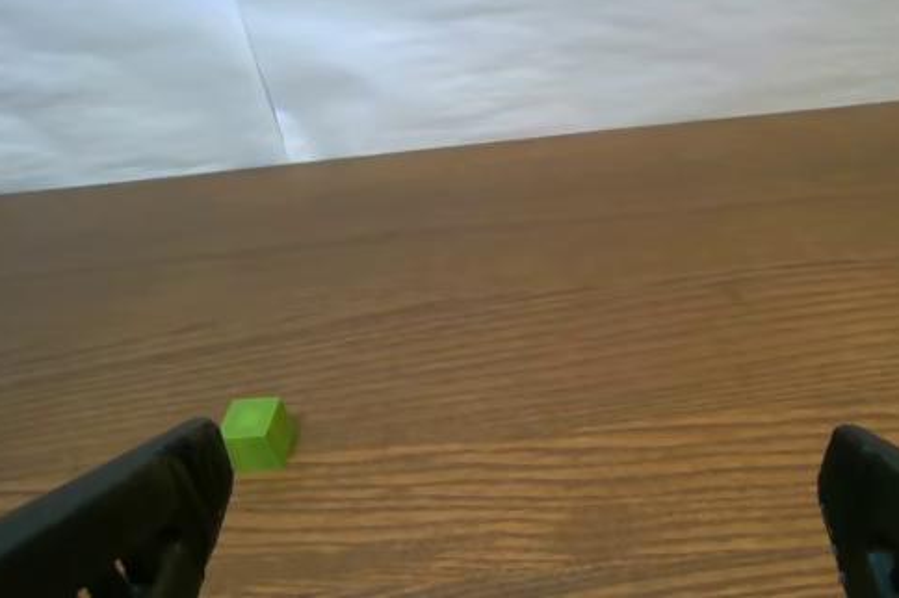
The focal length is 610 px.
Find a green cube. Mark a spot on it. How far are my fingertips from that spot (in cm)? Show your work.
Where the fingertips would meet: at (527, 450), depth ~ 9.8 cm
Green cube: at (257, 422), depth ~ 30.1 cm
Forward = object depth - fingertip depth = 30.1 - 9.8 = 20.3 cm
Right of the fingertips ~ -13.3 cm
Down from the fingertips ~ 4.7 cm
Total distance = sqrt(forward**2 + right**2 + down**2) = sqrt(20.3**2 + (-13.3)**2 + 4.7**2) = 24.7 cm
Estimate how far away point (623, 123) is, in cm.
61.9
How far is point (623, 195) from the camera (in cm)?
50.2
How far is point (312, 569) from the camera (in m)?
0.264
